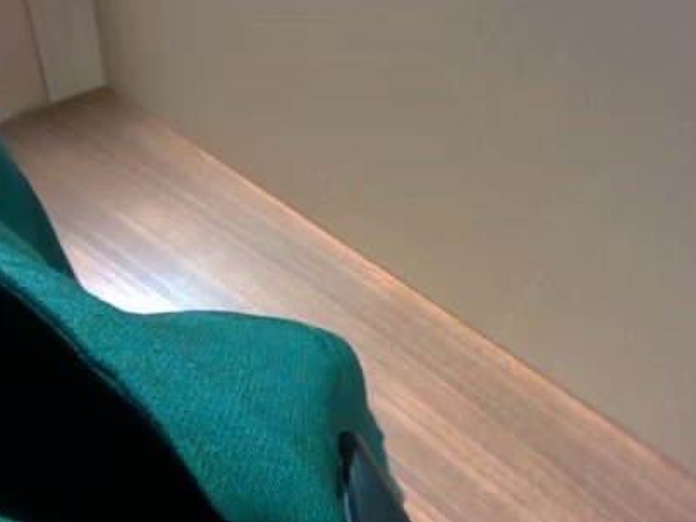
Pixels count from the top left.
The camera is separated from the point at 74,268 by 70cm.
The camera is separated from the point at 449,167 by 62cm.
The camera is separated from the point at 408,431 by 61cm.
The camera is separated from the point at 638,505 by 60cm.
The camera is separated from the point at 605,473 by 62cm.
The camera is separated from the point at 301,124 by 74cm.
